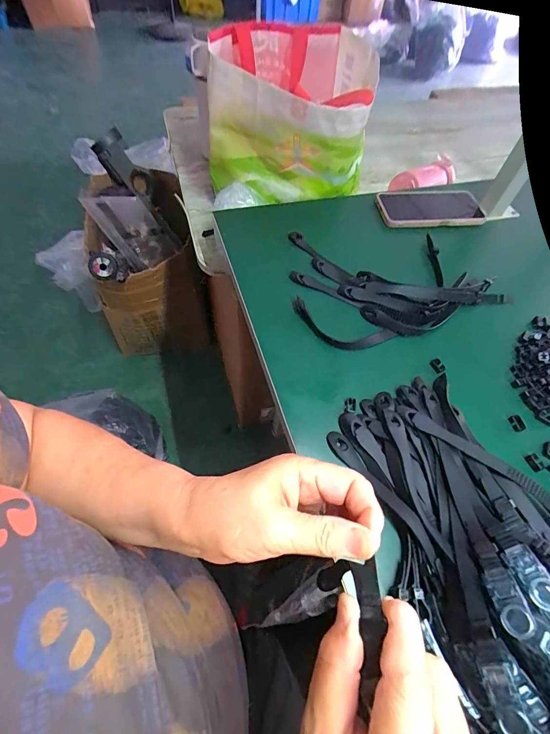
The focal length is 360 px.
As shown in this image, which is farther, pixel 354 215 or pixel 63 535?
pixel 354 215

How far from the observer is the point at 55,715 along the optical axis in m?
0.167

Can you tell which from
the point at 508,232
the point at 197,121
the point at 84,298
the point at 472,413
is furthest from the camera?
the point at 84,298

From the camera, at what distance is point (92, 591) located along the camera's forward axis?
8.23 inches

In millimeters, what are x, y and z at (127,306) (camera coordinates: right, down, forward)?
(-424, -175, 1026)

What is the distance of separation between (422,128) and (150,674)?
1217mm

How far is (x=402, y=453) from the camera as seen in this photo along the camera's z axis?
331 millimetres

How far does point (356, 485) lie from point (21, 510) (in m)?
0.201

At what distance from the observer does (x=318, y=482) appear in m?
0.233

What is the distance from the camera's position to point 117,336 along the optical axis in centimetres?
118.6

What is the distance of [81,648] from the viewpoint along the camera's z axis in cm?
18.6

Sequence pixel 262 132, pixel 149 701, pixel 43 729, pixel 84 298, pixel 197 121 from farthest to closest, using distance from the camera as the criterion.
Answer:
pixel 84 298 > pixel 197 121 > pixel 262 132 > pixel 149 701 > pixel 43 729

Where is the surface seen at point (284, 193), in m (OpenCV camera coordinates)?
(0.017, -0.297, 0.610)

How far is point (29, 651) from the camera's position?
16.9 centimetres

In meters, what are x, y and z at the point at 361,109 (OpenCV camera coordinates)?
(0.120, -0.355, 0.491)

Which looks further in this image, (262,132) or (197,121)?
(197,121)

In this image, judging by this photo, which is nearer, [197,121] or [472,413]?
[472,413]

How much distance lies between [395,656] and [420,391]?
0.848 feet

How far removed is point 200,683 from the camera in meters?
0.259

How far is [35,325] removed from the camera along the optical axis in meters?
1.414

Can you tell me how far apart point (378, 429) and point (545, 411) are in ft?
0.658

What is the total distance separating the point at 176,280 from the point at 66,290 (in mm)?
630

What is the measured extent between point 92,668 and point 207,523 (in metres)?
0.088
